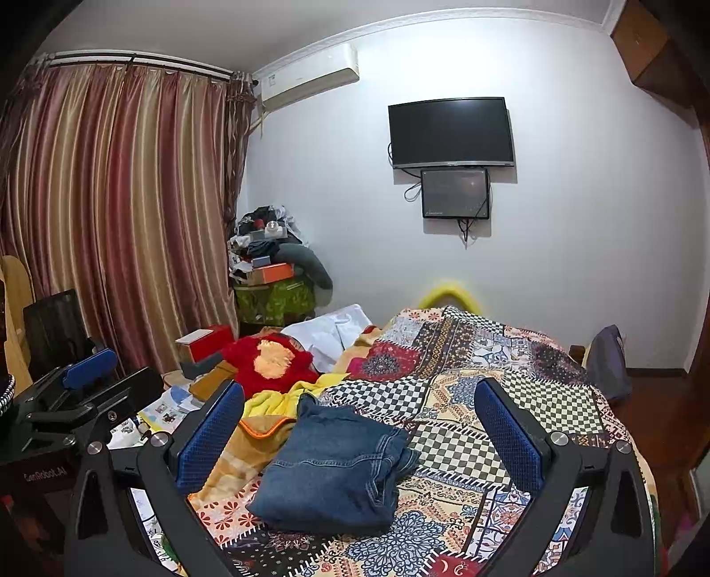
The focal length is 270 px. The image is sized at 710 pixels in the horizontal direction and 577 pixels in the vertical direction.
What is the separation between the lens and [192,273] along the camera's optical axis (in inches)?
64.10

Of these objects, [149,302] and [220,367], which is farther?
[149,302]

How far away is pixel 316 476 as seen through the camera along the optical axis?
0.346 m

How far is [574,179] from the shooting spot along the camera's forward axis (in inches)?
43.39

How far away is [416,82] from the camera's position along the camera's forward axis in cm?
134.2

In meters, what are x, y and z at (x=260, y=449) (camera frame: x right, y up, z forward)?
(-0.193, -0.297, 0.456)

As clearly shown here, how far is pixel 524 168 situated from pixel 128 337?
2573mm

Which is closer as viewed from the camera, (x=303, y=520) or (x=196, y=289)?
(x=303, y=520)

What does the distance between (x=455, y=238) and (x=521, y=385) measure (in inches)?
46.75

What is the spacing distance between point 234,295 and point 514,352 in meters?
1.806

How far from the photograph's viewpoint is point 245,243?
6.177ft

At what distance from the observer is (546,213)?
125.9 centimetres

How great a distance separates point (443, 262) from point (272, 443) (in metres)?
1.472

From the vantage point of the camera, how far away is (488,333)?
0.883m

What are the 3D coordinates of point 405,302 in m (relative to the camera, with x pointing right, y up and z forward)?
(0.325, -0.021, 1.845)

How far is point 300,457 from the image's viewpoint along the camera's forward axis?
40.6 centimetres

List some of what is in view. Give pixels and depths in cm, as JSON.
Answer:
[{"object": "bedspread", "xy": [488, 369], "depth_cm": 64.5}]

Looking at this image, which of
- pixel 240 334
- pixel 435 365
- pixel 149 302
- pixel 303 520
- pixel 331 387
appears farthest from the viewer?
pixel 240 334
